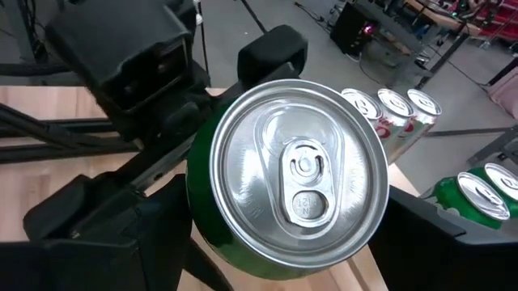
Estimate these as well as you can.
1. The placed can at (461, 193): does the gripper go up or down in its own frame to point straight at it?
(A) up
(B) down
(B)
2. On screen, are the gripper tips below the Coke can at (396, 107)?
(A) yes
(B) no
(A)
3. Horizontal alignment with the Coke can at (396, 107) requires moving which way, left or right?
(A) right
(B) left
(A)
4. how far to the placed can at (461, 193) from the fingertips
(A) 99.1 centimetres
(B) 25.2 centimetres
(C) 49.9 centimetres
(B)
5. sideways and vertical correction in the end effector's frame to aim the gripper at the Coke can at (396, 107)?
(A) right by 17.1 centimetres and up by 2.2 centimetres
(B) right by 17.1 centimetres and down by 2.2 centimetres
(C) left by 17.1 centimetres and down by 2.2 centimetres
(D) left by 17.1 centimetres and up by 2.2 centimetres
(B)
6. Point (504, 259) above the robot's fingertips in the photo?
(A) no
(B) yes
(A)
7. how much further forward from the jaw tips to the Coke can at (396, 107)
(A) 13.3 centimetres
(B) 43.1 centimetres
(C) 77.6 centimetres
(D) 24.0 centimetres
(D)
